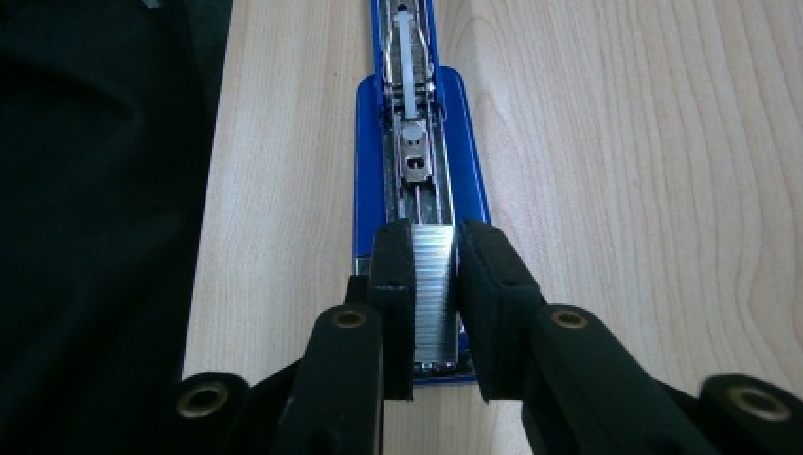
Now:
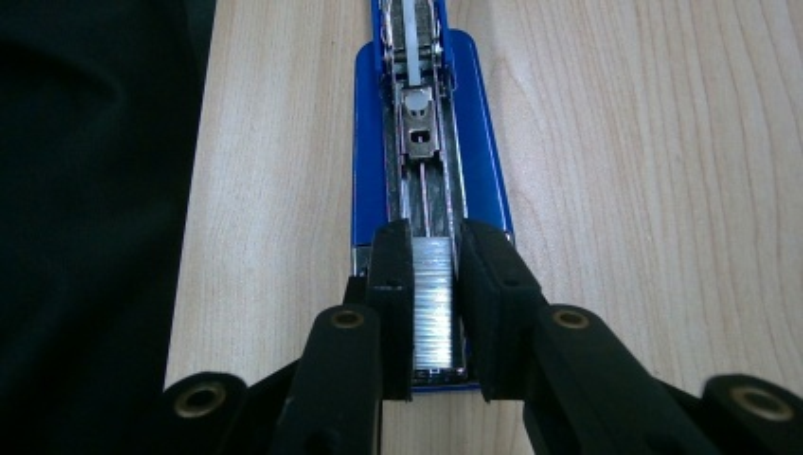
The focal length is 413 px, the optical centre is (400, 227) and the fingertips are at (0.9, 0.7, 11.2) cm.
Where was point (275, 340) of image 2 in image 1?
[283, 340]
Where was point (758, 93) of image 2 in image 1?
[701, 129]
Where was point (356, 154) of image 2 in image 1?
[358, 175]
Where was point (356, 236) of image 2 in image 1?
[358, 247]
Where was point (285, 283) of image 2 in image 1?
[292, 289]
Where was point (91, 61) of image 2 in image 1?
[110, 83]
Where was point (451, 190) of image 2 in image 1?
[442, 209]
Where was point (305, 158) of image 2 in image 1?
[311, 177]
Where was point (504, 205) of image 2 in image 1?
[487, 222]
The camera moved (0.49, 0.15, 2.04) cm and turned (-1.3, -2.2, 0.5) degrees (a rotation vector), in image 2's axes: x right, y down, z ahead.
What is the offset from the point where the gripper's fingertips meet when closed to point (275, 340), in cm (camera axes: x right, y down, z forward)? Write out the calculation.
Same point in image 1: (283, 340)
Lens distortion: small
Corrected for the turn = (283, 340) rotated by (1.3, 2.2, -0.5) degrees = (302, 330)
Disparity in x = 302 - 275 = 27 px
Pixels from centre = 302 - 400 = -98 px
Depth = (focal length × move right - pixels from centre × move ahead) / disparity = (413 × 0.49 - (-98) × 2.04) / 27 = (202.37 - (-199.92)) / 27 = 402.29 / 27 = 14.9 cm
Right of the camera = (x - centre x) × depth / focal length = (275 - 400) × 14.9 / 413 = -4.5 cm
Down from the camera = (y - centre y) × depth / focal length = (340 - 227) × 14.9 / 413 = 4.1 cm
Offset = (right, down, depth) - fingertips = (-4.5, 4.1, 14.9) - (0.9, 0.7, 11.2) = (-5.4, 3.4, 3.7) cm
Is that point where the fingertips would close? no
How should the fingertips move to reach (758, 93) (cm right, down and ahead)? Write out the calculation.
Same point in image 1: (701, 129)
Lens distortion: small
Corrected for the turn = (701, 129) rotated by (1.3, 2.2, -0.5) degrees = (727, 113)
Disparity in x = 727 - 758 = -31 px
Pixels from centre = 727 - 400 = 327 px
Depth = (focal length × move right - pixels from centre × move ahead) / disparity = (413 × 0.49 - 327 × 2.04) / (-31) = (202.37 - 667.08) / (-31) = -464.71 / (-31) = 15.0 cm
Right of the camera = (x - centre x) × depth / focal length = (758 - 400) × 15.0 / 413 = 13.0 cm
Down from the camera = (y - centre y) × depth / focal length = (93 - 227) × 15.0 / 413 = -4.9 cm
Offset = (right, down, depth) - fingertips = (13.0, -4.9, 15.0) - (0.9, 0.7, 11.2) = (12.1, -5.6, 3.8) cm
Is that point where the fingertips would close? no
